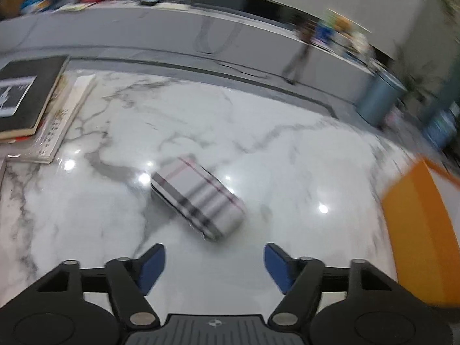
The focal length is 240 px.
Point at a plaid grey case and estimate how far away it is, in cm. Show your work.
Position in the image: (199, 198)
Edges: (164, 164), (234, 230)
Size in pixels = sqrt((234 - 164)**2 + (230 - 164)**2) = 96 px
Actual size ~ 11.1 cm
Depth = focal length * actual size / size in pixels = 240 * 11.1 / 96 = 27.8 cm
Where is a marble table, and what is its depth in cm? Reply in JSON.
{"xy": [295, 155], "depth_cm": 37.7}
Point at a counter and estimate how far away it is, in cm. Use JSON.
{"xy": [181, 35], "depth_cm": 132.3}
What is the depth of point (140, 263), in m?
0.107
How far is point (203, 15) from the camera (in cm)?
120.7
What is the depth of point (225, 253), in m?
0.253
